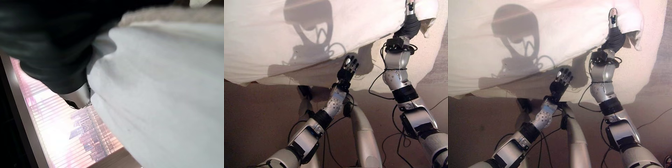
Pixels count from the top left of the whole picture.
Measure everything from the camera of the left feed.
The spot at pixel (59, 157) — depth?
127.7 centimetres
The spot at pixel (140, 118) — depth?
7.2 centimetres
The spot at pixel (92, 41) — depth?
7.1 centimetres
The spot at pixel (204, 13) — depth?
5.3 centimetres
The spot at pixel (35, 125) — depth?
134.1 centimetres
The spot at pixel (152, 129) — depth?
6.9 centimetres
